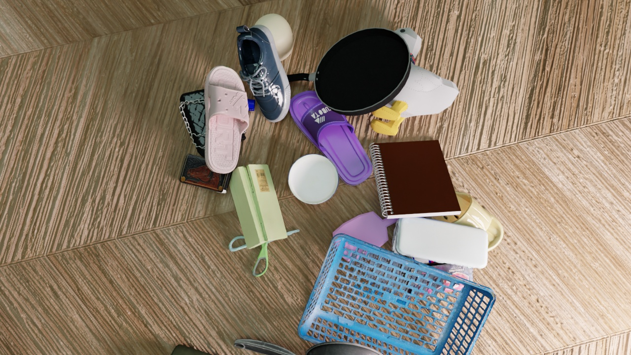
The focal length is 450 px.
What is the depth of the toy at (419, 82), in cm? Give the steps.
Edge pixels: (410, 28), (381, 134)
True size across the line of sight: about 25.9 cm
Size in pixels = sqrt((410 - 381)^2 + (134 - 28)^2) = 110 px
Distance = focal length * true size / size in pixels = 450 * 25.9 / 110 = 106.0 cm
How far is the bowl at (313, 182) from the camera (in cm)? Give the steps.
Edge pixels: (287, 180), (338, 180)
True size across the line of sight: about 12.1 cm
Size in pixels = 338 - 287 = 51 px
Distance = focal length * true size / size in pixels = 450 * 12.1 / 51 = 106.8 cm
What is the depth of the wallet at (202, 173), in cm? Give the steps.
Edge pixels: (182, 166), (230, 179)
True size across the line of sight: about 11.5 cm
Size in pixels = sqrt((230 - 182)^2 + (179 - 166)^2) = 50 px
Distance = focal length * true size / size in pixels = 450 * 11.5 / 50 = 103.5 cm
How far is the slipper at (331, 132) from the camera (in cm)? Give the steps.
Edge pixels: (297, 94), (367, 178)
True size across the line of sight: about 26.0 cm
Size in pixels = sqrt((367 - 297)^2 + (178 - 94)^2) = 109 px
Distance = focal length * true size / size in pixels = 450 * 26.0 / 109 = 107.3 cm
